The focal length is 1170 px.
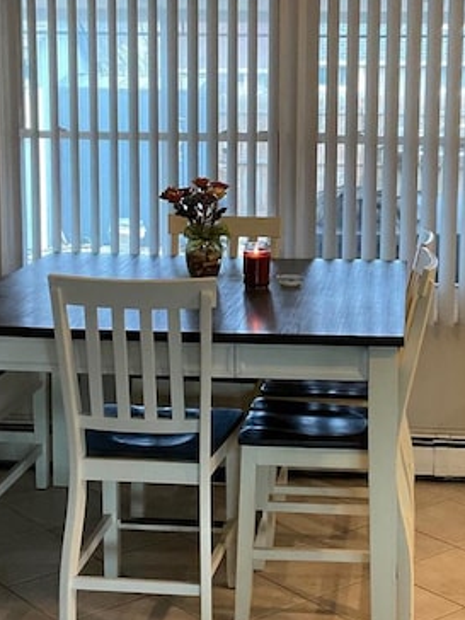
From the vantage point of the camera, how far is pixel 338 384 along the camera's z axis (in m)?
4.07

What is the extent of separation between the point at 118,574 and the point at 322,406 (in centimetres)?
82

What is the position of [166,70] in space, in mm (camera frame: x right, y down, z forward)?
(-253, -914, 4450)

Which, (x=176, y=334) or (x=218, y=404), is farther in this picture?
(x=218, y=404)

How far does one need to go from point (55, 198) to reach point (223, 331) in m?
1.72

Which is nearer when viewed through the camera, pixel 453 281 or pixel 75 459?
pixel 75 459

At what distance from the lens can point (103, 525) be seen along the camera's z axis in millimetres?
3536

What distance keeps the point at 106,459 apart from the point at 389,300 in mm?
956

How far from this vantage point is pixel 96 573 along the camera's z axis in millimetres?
3781

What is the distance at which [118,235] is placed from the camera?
4.60 m

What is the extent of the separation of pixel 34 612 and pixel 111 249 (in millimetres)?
1581

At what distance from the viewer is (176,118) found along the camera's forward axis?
176 inches

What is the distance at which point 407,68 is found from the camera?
4353 mm

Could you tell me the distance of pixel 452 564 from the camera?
3.84 meters

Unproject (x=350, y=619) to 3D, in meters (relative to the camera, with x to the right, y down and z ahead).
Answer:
(0.34, 0.90, 3.45)

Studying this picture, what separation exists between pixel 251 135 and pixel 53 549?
169 centimetres

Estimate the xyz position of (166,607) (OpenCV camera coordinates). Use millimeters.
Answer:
(-195, 881, 3526)

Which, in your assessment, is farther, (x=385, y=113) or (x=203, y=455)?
(x=385, y=113)

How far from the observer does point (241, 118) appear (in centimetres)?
447

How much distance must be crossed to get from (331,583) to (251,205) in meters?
1.54

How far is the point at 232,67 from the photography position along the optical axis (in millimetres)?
4419
